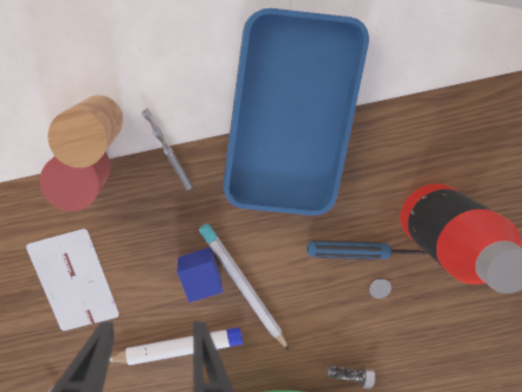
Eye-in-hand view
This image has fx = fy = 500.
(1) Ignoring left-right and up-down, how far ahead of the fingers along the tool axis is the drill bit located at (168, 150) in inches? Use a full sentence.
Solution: The approach depth from the fingertips to the drill bit located at (168, 150) is about 10.5 inches.
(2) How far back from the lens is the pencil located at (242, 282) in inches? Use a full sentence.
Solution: The photo places the pencil located at (242, 282) at a depth of 16.5 inches.
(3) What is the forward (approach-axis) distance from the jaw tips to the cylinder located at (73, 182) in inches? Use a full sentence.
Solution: Ignoring sideways offset, the cylinder located at (73, 182) is ahead of the fingertips along the gripper's pointing direction by 8.6 inches.
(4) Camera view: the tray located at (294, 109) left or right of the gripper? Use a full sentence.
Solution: With the gripper as reference, the tray located at (294, 109) sits to the right.
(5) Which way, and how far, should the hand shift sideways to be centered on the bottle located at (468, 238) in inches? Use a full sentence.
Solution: The horizontal offset in the image from the tool tip to the bottle located at (468, 238) is 7.5 inches to the right.
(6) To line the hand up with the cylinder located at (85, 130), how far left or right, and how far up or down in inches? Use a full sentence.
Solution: Lining up the fingers on the cylinder located at (85, 130) means moving them 2.1 inches to the left and 0.9 inches up.
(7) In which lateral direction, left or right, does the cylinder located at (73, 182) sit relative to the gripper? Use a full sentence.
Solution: In the photo, the cylinder located at (73, 182) is found to the left of the gripper.
